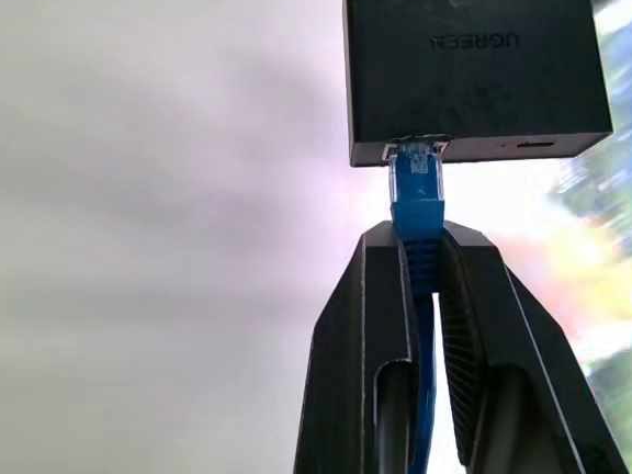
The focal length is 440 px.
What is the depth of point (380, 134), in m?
0.09
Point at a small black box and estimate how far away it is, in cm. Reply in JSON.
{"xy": [472, 51], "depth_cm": 8.8}
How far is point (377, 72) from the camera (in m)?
0.09
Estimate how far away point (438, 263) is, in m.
0.09
